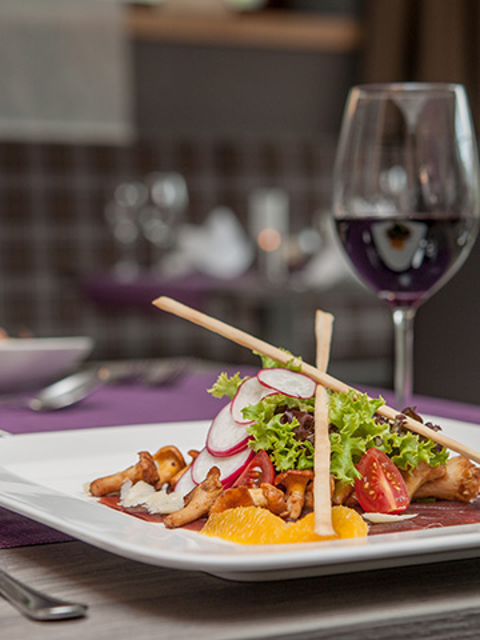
- Let me know the length of the blurred glassware near <163, 212>. (in meters)
- Approximately 0.24 m
- Compare the depth of the curly lettuce near <343, 432> and the blurred glassware near <163, 212>. Which is farther?
- The blurred glassware
- Check the length of the curly lettuce near <343, 432>. (in meters)
- Approximately 0.12 m
